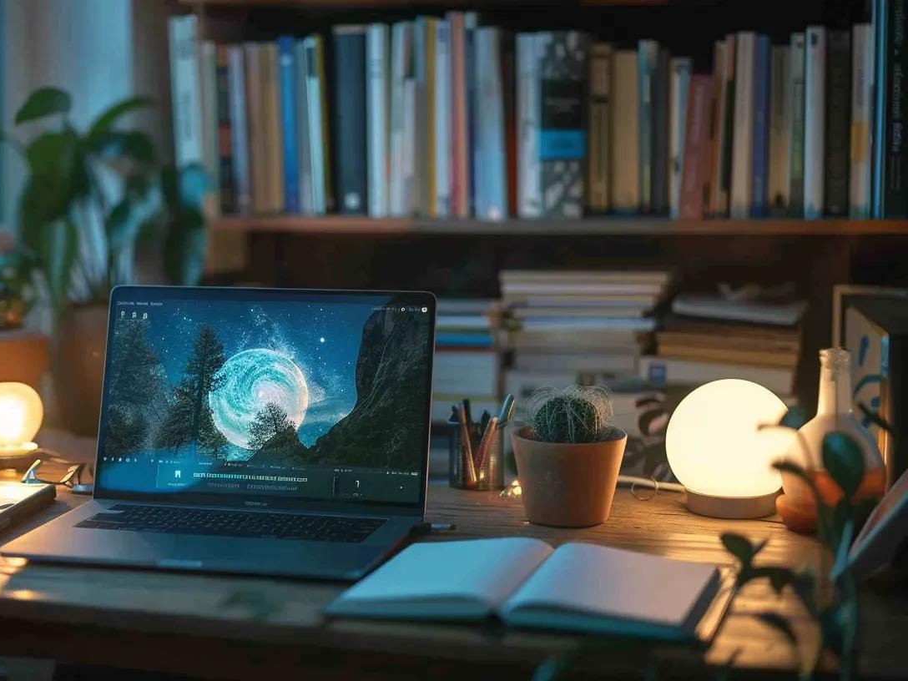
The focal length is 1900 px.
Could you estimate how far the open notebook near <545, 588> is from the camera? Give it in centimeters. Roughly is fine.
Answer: 161
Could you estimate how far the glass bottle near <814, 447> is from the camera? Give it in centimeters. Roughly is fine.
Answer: 184
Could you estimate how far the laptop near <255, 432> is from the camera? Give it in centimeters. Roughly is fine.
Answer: 195
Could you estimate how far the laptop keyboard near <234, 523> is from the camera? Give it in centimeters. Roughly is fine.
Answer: 187
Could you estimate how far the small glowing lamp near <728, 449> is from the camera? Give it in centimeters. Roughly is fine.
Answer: 191
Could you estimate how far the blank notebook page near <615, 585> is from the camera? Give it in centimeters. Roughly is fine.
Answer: 163
